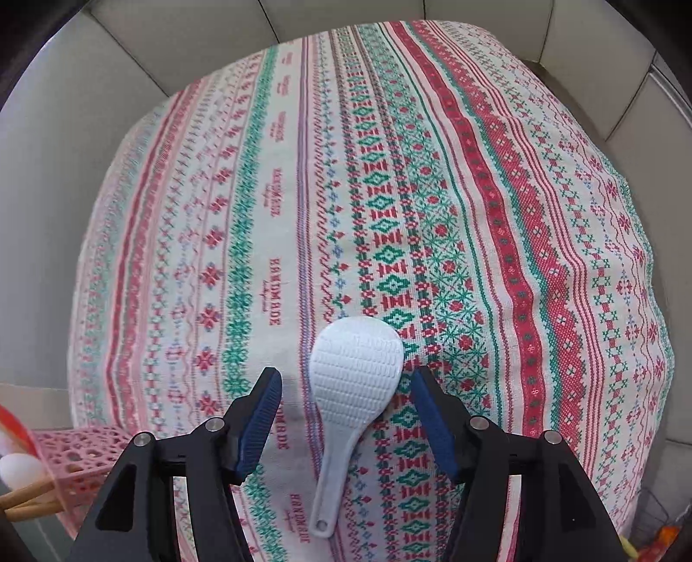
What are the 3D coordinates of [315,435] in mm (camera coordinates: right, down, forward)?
(-17, 67, 124)

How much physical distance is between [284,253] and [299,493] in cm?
13.9

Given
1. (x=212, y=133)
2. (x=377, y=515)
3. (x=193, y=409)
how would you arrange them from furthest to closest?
(x=212, y=133)
(x=193, y=409)
(x=377, y=515)

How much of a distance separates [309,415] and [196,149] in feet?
0.821

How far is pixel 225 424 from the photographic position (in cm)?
7.4

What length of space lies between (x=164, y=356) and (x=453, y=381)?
0.600 ft

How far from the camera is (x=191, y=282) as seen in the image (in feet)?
0.530

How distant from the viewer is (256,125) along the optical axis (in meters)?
0.182

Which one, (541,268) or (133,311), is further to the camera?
(133,311)

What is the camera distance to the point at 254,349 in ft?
0.461

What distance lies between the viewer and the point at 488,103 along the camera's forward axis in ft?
0.472

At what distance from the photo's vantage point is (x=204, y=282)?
0.159 metres

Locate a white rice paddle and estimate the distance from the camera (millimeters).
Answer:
[352, 384], 122 millimeters

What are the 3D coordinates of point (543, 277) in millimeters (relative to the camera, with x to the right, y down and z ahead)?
(108, -14, 117)

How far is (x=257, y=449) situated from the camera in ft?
0.260

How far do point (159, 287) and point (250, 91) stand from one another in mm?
215

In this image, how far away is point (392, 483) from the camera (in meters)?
0.113

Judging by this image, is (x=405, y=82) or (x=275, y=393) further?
(x=405, y=82)
